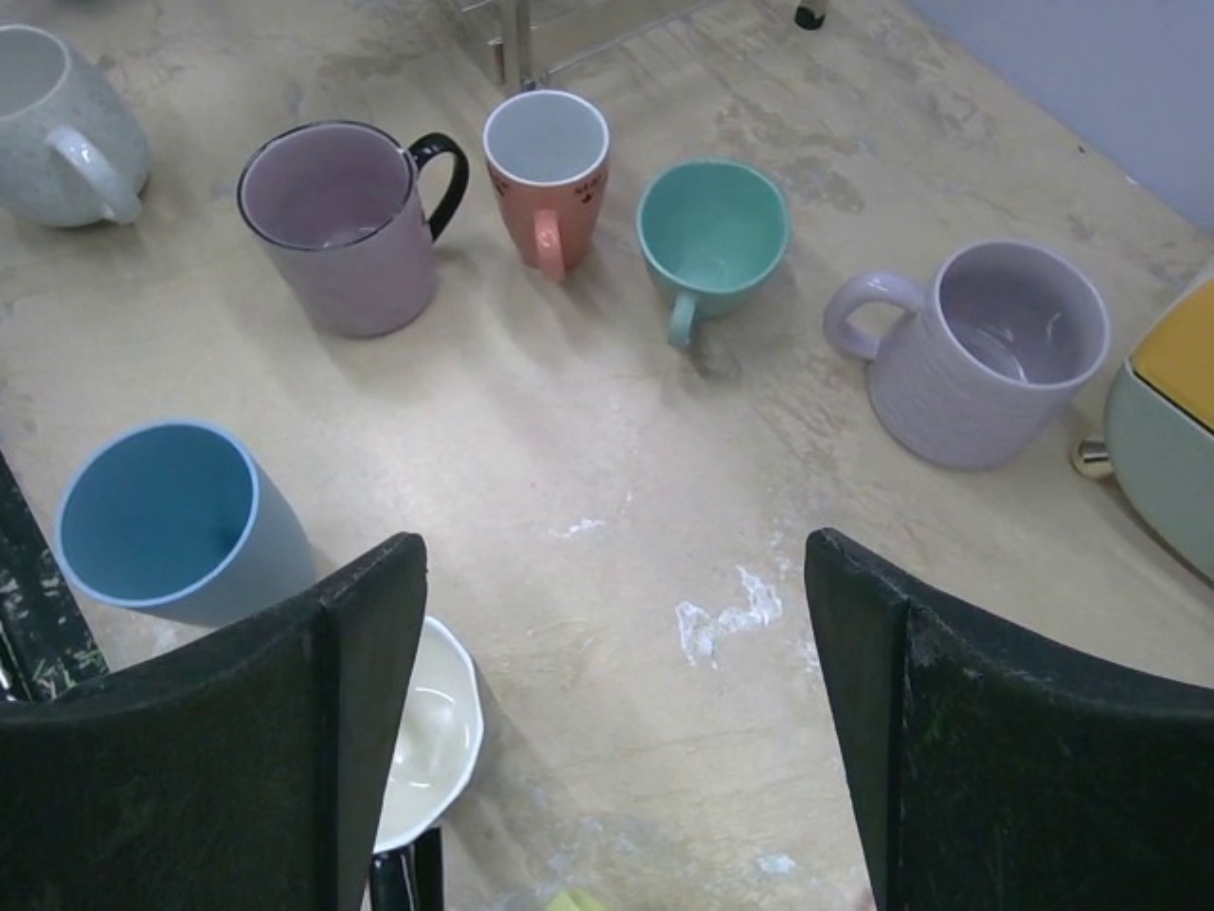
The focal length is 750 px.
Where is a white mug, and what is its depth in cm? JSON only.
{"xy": [73, 143], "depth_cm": 39.9}
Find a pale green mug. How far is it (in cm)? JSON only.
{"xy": [710, 217], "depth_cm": 45.4}
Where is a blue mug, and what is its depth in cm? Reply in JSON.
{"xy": [175, 530], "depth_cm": 34.5}
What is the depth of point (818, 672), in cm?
37.9
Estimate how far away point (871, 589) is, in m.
0.111
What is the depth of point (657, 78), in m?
0.546
